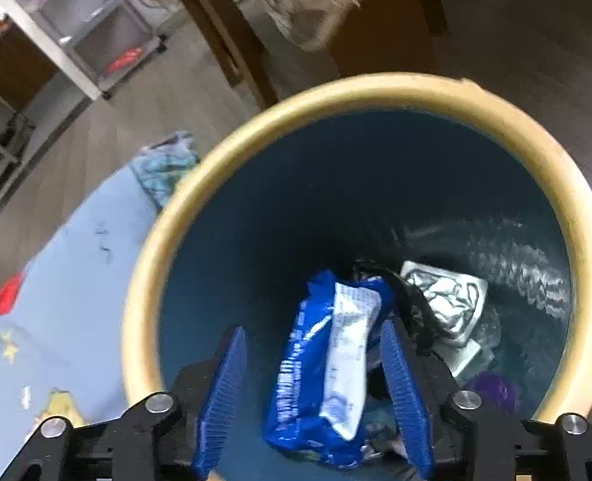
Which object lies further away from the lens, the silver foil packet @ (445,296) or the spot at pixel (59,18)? As for the silver foil packet @ (445,296) and the spot at pixel (59,18), the farther away is the spot at pixel (59,18).
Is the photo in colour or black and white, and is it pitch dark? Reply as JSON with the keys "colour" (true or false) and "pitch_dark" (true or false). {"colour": true, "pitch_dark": false}
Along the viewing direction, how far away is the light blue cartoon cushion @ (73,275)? As far as I can tell, the light blue cartoon cushion @ (73,275) is 0.330 meters from the camera.
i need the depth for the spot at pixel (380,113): The distance from the camera to the spot at pixel (380,113) is 0.220 meters.
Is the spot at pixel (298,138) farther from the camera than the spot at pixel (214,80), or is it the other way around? Between the spot at pixel (298,138) and the spot at pixel (214,80), the more distant from the lens is the spot at pixel (214,80).
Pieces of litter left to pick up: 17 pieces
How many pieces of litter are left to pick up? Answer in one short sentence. There are 17 pieces of litter left to pick up.
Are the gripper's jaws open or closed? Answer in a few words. They are open
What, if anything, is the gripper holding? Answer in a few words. Nothing that can be seen
